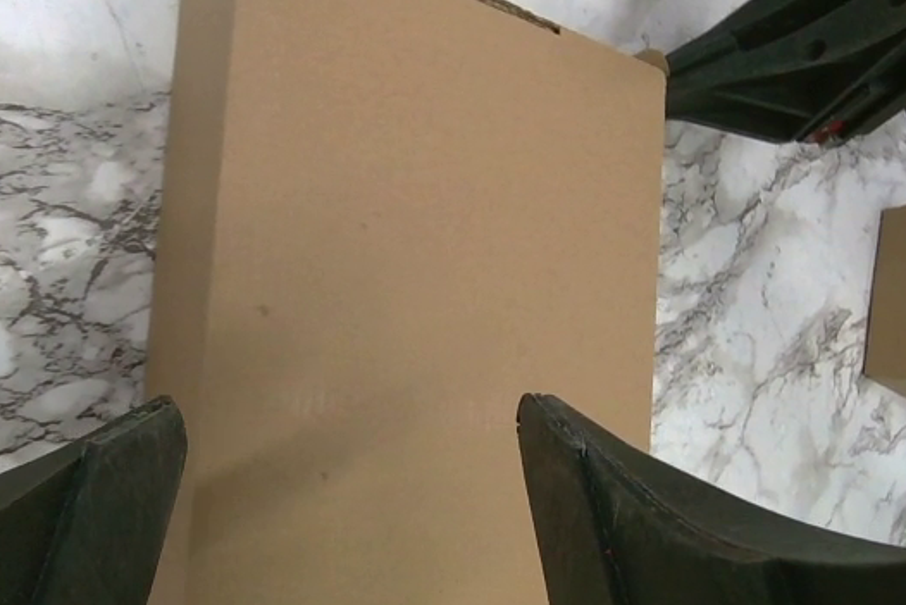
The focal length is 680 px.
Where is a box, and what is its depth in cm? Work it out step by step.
Location: (896, 359)
Endpoints: (896, 209), (896, 390)
Size in pixels = 390 - 209 = 181 px
True size: about 13.4 cm
Depth = focal length * true size / size in pixels = 680 * 13.4 / 181 = 50.3 cm
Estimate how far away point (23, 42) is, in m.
0.212
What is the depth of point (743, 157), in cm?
41.4
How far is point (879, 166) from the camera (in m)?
0.506
